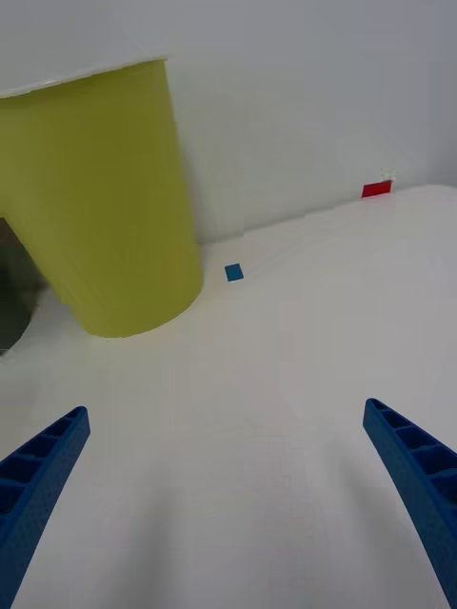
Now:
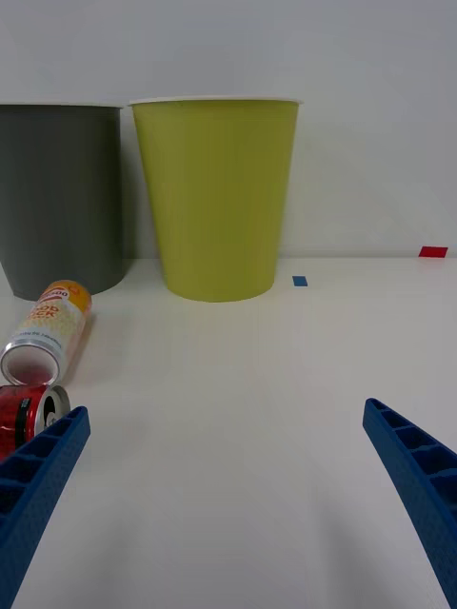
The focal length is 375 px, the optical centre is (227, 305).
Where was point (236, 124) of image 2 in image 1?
[77, 116]
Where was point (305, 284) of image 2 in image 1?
[240, 275]
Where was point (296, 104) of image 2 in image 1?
[160, 61]
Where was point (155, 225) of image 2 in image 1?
[35, 262]
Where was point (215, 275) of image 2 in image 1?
[126, 304]
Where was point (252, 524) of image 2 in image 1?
out of view
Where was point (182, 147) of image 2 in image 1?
[17, 166]
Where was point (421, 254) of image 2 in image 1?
[364, 195]
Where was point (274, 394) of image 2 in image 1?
[221, 469]
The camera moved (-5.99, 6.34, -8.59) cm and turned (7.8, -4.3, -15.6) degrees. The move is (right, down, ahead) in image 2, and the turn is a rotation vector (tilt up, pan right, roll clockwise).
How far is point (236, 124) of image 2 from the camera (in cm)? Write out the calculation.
In image 1: (77, 116)
Lens distortion: small
With the camera's turn undone = (77, 116) rotated by (-7.8, 4.3, 15.6) degrees = (161, 153)
Shift in x = 161 - 236 = -75 px
Pixels from centre = 161 - 227 = -66 px
Depth = (focal length * move right - pixels from centre * move ahead) / shift = (375 * (-5.99) - (-66) * (-8.59)) / (-75) = (-2246.25 - 566.94) / (-75) = -2813.19 / (-75) = 37.5 cm
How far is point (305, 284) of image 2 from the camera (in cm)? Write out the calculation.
In image 1: (240, 275)
Lens distortion: small
With the camera's turn undone = (240, 275) rotated by (-7.8, 4.3, 15.6) degrees = (269, 334)
Shift in y = 334 - 284 = 50 px
Pixels from centre = 334 - 305 = 29 px
Depth = (focal length * move down - pixels from centre * move ahead) / shift = (375 * 6.34 - 29 * (-8.59)) / 50 = (2377.5 - (-249.11)) / 50 = 2626.61 / 50 = 52.5 cm
